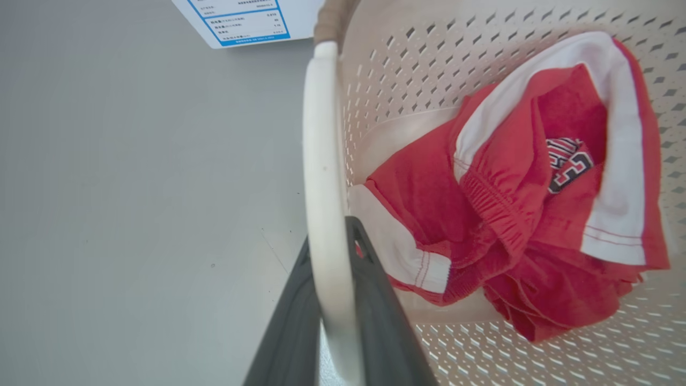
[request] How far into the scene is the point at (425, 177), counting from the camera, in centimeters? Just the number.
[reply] 18.9
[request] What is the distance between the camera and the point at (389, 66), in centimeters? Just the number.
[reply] 17.3
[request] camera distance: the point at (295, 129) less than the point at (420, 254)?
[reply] No
